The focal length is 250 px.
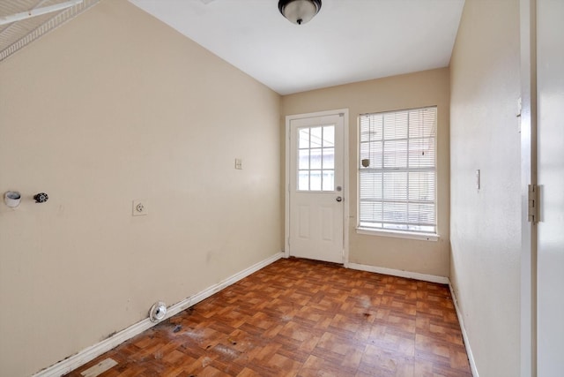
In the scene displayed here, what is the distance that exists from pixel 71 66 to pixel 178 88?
0.83 m

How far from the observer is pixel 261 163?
3.61 metres

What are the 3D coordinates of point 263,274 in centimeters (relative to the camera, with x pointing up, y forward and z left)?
(-113, 335, 24)

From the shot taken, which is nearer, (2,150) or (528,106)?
(528,106)

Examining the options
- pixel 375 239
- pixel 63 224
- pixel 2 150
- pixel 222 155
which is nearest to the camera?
pixel 2 150

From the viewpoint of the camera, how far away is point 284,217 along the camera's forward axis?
13.3 feet

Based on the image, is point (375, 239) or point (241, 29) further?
point (375, 239)

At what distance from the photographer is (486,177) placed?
1.33m

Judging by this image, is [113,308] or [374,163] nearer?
[113,308]

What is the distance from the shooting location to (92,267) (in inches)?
68.9

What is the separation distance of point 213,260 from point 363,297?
1641mm

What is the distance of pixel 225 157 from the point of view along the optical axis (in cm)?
294

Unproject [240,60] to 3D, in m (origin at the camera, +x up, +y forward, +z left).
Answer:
(1.47, 2.92, 0.48)

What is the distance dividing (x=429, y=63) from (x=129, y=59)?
3067mm

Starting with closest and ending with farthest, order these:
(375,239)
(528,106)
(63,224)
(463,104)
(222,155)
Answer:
(528,106)
(63,224)
(463,104)
(222,155)
(375,239)

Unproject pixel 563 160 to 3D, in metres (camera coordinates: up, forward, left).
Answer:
(0.07, 0.62, -0.69)

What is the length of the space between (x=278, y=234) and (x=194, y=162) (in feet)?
6.46

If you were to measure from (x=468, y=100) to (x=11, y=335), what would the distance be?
3.20 metres

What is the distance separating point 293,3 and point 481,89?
4.58ft

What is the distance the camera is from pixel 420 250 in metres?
3.15

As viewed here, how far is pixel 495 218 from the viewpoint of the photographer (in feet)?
3.83

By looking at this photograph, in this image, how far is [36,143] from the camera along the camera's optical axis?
149 cm

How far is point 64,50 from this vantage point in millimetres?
1604
